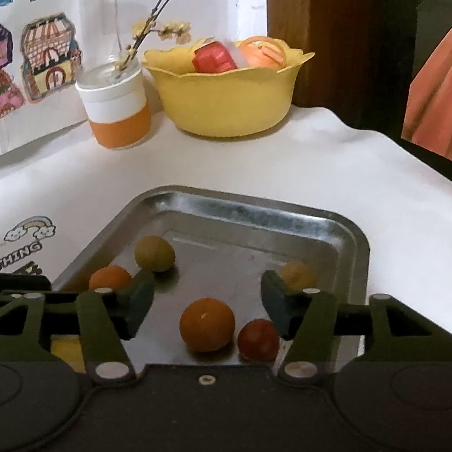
If you nudge a selection box from the orange at <207, 322> to the jar at <113, 97> on this image using arrow keys, do you press left or right?

left

Supposing the image were spun a quarter turn twice, would the jar at <113, 97> lie to the right or left of the orange at <207, 322>?

right

If a label said the orange at <207, 322> is shorter than the jar at <113, 97>, would the label be inaccurate?

no

To photograph it on a seamless paper sweep, which of the jar at <113, 97> or the orange at <207, 322> would need the longer sheet?

the jar

